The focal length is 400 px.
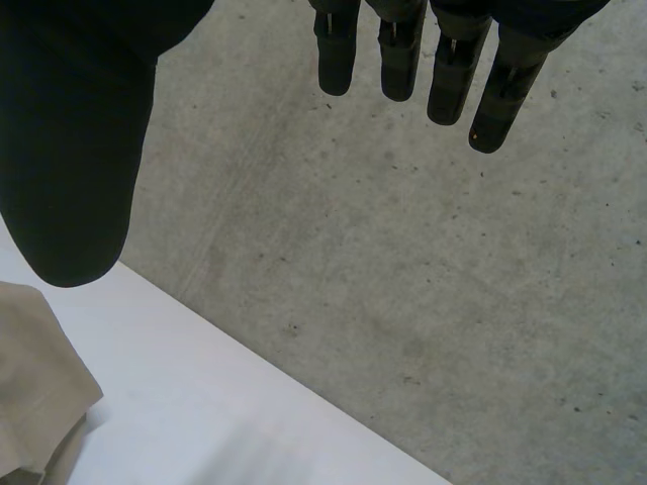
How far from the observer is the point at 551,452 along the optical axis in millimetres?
604

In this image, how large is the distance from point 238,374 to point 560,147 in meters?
0.585

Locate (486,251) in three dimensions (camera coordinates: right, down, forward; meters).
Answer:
(0.256, 0.018, 0.610)

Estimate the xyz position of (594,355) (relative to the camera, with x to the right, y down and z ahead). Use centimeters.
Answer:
(40.8, 17.2, 58.5)

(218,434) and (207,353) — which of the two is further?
(207,353)

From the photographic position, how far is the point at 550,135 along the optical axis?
0.585m

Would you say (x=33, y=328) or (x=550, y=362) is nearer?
(x=33, y=328)

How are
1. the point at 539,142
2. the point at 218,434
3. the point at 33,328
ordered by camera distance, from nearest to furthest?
1. the point at 33,328
2. the point at 218,434
3. the point at 539,142

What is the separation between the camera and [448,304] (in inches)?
24.61

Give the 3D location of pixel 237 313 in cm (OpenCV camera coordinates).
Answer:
(-14.5, 13.1, 70.0)

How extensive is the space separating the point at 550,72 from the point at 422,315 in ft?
1.353

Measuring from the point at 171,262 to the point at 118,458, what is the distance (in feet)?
1.294

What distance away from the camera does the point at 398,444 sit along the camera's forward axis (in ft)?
2.135

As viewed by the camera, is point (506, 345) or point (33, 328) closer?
point (33, 328)

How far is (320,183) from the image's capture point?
65.8cm

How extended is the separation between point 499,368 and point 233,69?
655mm

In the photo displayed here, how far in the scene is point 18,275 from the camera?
21.94 inches

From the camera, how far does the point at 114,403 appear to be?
43.2cm

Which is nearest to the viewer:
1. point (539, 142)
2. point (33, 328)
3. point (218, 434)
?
point (33, 328)

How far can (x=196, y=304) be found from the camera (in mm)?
714

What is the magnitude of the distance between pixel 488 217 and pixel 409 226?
4.68 inches

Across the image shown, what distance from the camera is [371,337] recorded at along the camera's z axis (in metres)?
0.653

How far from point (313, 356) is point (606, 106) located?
0.585 meters
